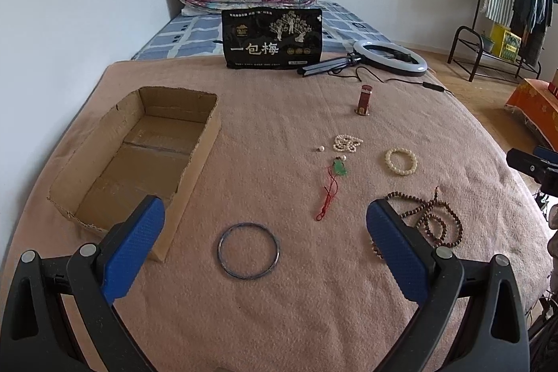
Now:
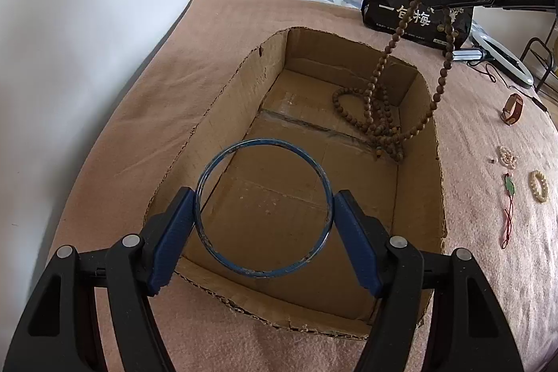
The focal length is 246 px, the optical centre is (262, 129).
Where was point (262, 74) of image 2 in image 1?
[122, 120]
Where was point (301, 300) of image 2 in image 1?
hidden
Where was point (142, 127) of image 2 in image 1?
[66, 159]
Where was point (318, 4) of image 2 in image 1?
[193, 59]
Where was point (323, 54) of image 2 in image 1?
[162, 101]
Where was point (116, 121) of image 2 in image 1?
[53, 158]
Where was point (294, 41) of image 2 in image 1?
[144, 96]
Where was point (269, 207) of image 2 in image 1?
[116, 191]
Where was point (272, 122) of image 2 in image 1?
[128, 148]
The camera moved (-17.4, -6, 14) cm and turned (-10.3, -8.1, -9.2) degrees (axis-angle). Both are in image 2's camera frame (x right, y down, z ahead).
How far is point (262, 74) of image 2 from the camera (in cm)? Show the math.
Match in image 1: (122, 120)
Lens distortion: too large to triangulate
Estimated depth ≈ 24.6 cm
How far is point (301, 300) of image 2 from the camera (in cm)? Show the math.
Match in image 1: hidden, so can't triangulate
Estimated depth ≈ 14.0 cm
